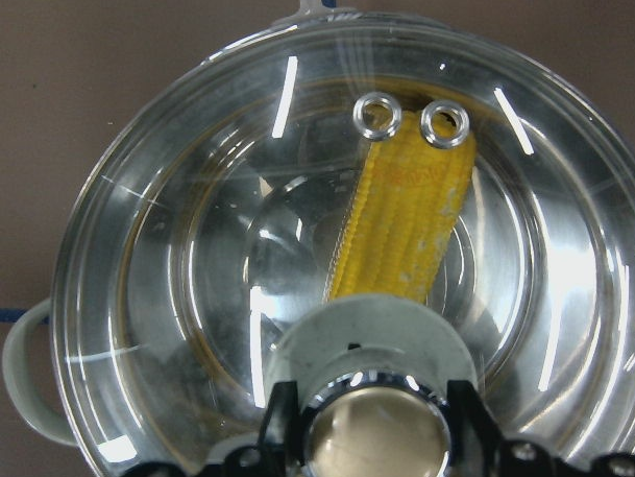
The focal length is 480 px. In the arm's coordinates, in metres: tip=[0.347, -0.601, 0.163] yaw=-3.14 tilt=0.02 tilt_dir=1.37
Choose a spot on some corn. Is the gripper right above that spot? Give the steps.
Corn: at (413, 183)
Spot straight below the gripper: (371, 407)
Error right in the picture ~ 0.024 m
Error up in the picture ~ 0.072 m
Picture right, in the arm's axes = (cos(yaw), sin(yaw)) = (cos(-3.14), sin(-3.14)) = (-1.000, -0.002)
Picture up, in the arm's axes = (-sin(yaw), cos(yaw)) = (0.002, -1.000)
Move = error right * picture right + error up * picture up = 0.024 * (-1.000, -0.002) + 0.072 * (0.002, -1.000) = (-0.024, -0.072) m
New position = tip + move = (0.347, -0.601) + (-0.024, -0.072) = (0.323, -0.673) m
Distance to move = sqrt((-0.024)**2 + (-0.072)**2) = 0.076 m
Lined up (within 0.02 m)? 0.076 >= 0.02, so no
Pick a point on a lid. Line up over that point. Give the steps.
Lid: at (206, 224)
Spot straight below the gripper: (371, 407)
Error right in the picture ~ -0.076 m
Error up in the picture ~ 0.052 m
Picture right, in the arm's axes = (cos(yaw), sin(yaw)) = (cos(-3.14), sin(-3.14)) = (-1.000, -0.002)
Picture up, in the arm's axes = (-sin(yaw), cos(yaw)) = (0.002, -1.000)
Move = error right * picture right + error up * picture up = -0.076 * (-1.000, -0.002) + 0.052 * (0.002, -1.000) = (0.076, -0.052) m
New position = tip + move = (0.347, -0.601) + (0.076, -0.052) = (0.423, -0.653) m
Distance to move = sqrt(0.076**2 + (-0.052)**2) = 0.092 m
Lined up to begin with (within 0.02 m)? 0.092 >= 0.02, so no
